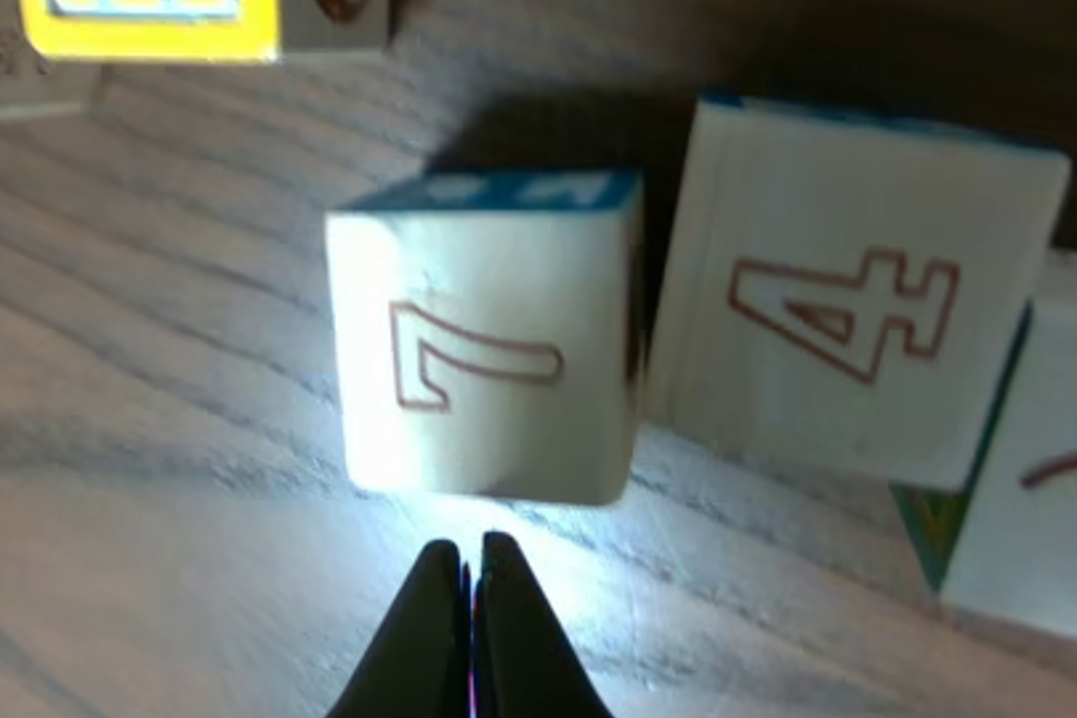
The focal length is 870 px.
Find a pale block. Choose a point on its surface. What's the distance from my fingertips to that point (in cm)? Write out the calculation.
Where the fingertips would meet: at (452, 611), depth ≈ 9.5 cm
Pale block: at (862, 222), depth ≈ 7.1 cm
Forward = object depth - fingertip depth = 7.1 - 9.5 = -2.4 cm
Right of the fingertips ≈ 3.4 cm
Down from the fingertips ≈ -4.1 cm
Total distance = √(forward² + right² + down²) = √((-2.4)² + 3.4² + (-4.1)²) = 5.8 cm
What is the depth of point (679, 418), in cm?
8.0
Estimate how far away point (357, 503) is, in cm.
12.8
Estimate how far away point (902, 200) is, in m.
0.070
